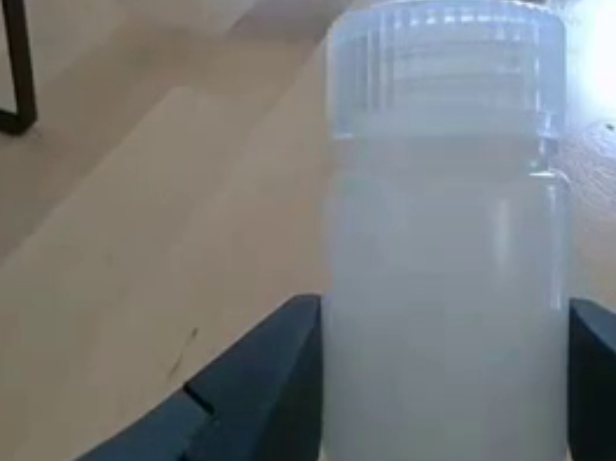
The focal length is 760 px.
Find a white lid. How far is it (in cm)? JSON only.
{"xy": [446, 64], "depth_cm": 8.8}
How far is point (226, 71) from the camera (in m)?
0.38
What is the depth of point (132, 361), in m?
0.25
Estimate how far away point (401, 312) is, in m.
0.09
